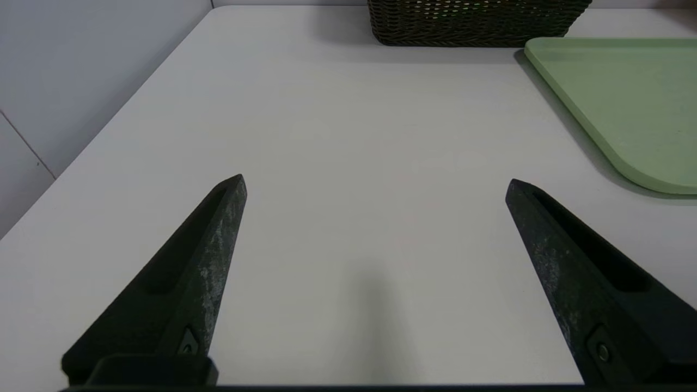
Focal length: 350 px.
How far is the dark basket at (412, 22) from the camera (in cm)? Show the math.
Physical span ≈ 23.4 cm
Edge pixels: (371, 23), (572, 23)
Span in the image = 572 - 371 = 201 px
Depth = focal length · physical span / span in the image = 350 · 23.4 / 201 = 40.7 cm
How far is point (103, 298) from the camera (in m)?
0.192
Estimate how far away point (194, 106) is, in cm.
33.6
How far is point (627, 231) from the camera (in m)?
0.225
